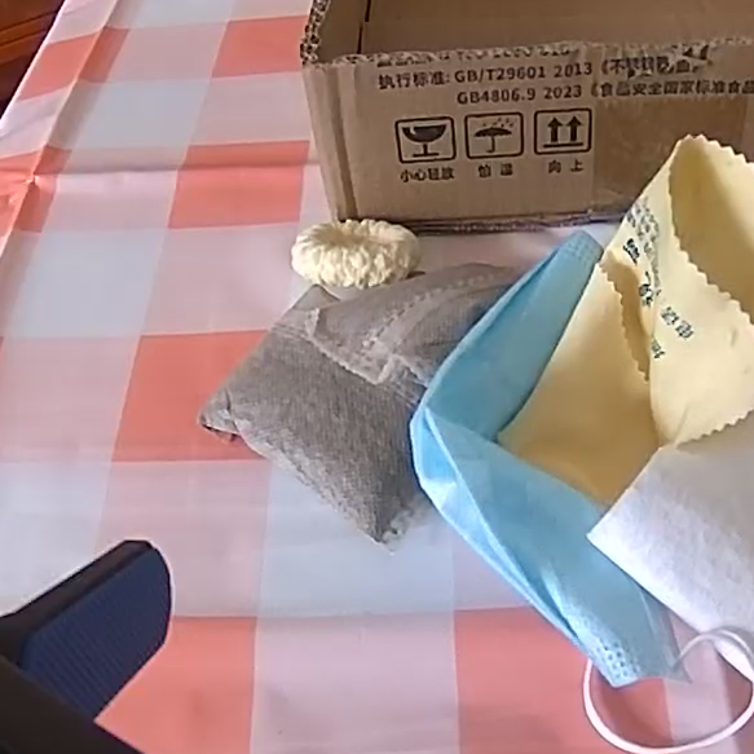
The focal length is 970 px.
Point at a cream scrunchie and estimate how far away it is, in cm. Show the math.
Position in the image: (356, 251)
Edge pixels: (291, 254), (417, 254)
Span in pixels = 417 - 291 = 126 px
Actual span: about 4.5 cm
Depth = focal length * actual span / span in pixels = 970 * 4.5 / 126 = 34.6 cm
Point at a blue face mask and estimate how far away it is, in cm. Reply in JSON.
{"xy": [529, 525], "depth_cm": 23.7}
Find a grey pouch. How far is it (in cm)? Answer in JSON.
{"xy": [327, 391], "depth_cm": 29.4}
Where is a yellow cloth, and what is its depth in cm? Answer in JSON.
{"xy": [658, 356], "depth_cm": 27.2}
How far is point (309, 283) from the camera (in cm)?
34.6
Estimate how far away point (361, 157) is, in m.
0.339
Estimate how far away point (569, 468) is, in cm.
28.0
